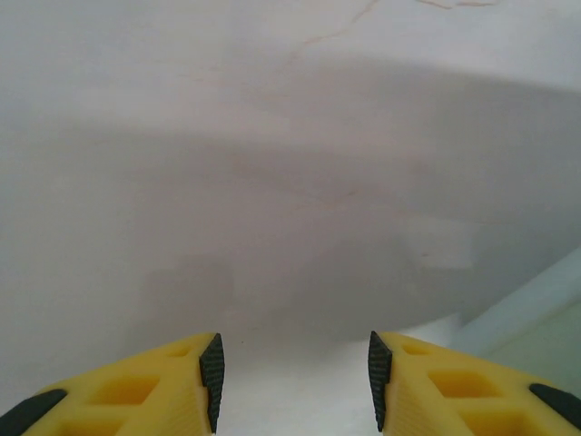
1. Distance, the surface at 354,314 to the surface at 257,60? Report lengths in millimeters. Number only.
113
2. how far away is the surface at 531,183 from the camera in this shot
Report lengths in millimeters. Number only.
179
3. Looking at this photo, is the surface at 257,60 or the surface at 222,302 farther from where the picture was taken?
surface at 257,60
4. what depth is the surface at 261,80 at
Report lengths in millimeters. Number only.
149
5. Can you measure the surface at 221,307 to the surface at 261,80? Report lengths in millimeters. Number only.
93
6. The surface at 211,297 — depth? Report lengths in millimeters. Number only.
129
7. How far would I have to move to get from the surface at 211,297 to the surface at 222,302 in a straight line? Report lengths in millimeters. Number only.
5
